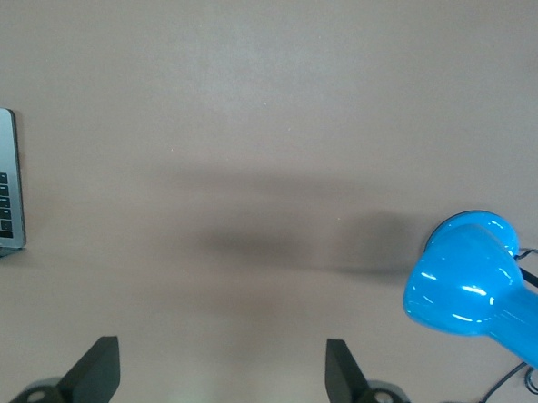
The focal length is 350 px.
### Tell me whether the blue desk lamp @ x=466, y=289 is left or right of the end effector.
right

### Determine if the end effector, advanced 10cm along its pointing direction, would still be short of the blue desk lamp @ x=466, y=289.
yep

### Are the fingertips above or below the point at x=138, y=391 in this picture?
above

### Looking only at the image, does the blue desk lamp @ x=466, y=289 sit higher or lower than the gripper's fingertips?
higher

